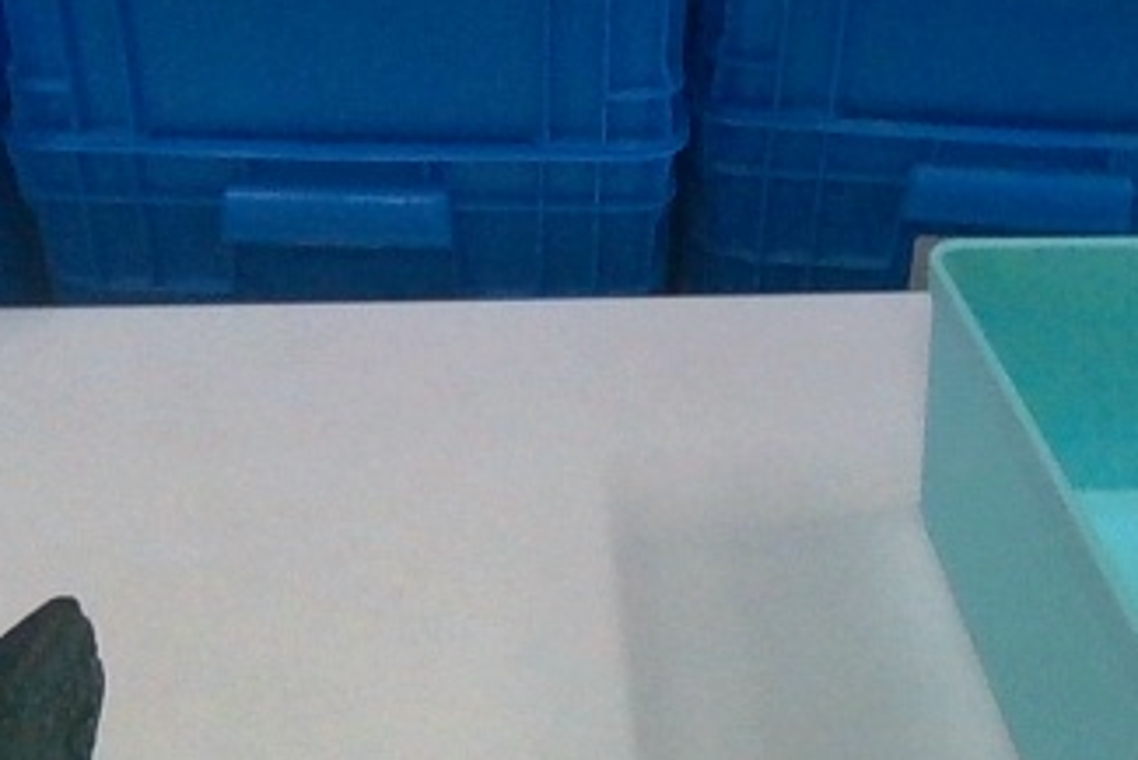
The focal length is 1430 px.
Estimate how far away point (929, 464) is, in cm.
46.8
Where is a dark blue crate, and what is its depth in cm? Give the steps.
Location: (152, 225)
Opposite edges: (35, 217), (666, 223)
Apparent size = sqrt((666 - 35)^2 + (223 - 217)^2) = 631 px
Actual size ≈ 29.1 cm
Depth = focal length * actual size / apparent size = 1430 * 29.1 / 631 = 65.9 cm
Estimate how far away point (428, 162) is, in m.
0.634
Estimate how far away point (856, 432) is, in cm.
53.5
